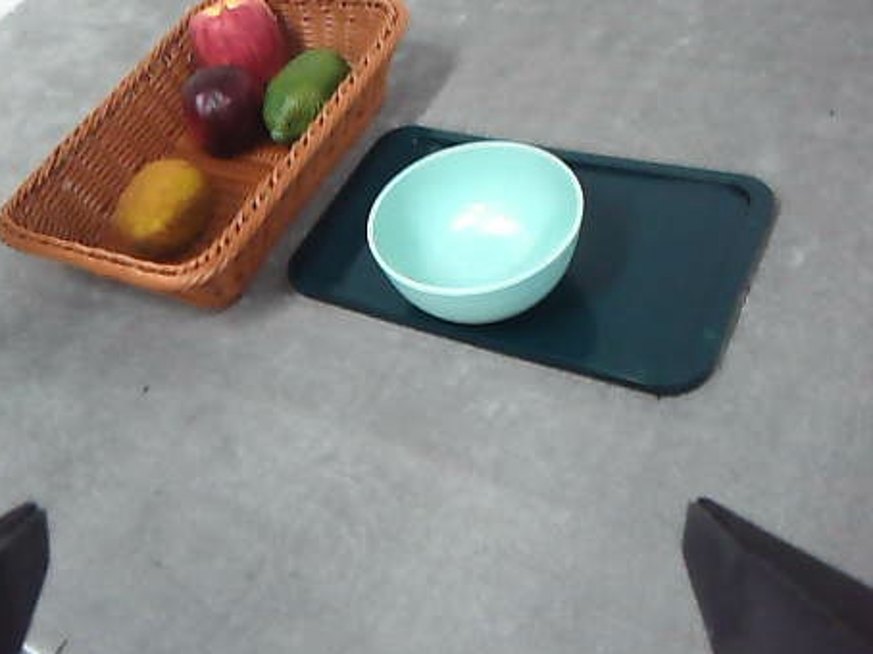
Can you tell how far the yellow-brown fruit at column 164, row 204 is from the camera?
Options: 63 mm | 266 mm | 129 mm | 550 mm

550 mm

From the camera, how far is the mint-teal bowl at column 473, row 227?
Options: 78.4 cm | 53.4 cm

53.4 cm

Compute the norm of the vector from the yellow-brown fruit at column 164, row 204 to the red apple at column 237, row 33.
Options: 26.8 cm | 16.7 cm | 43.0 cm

16.7 cm

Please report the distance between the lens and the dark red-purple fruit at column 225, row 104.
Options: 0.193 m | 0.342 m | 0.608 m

0.608 m

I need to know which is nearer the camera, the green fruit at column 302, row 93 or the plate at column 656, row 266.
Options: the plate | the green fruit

the plate

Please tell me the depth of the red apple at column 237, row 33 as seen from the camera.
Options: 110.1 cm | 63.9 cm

63.9 cm

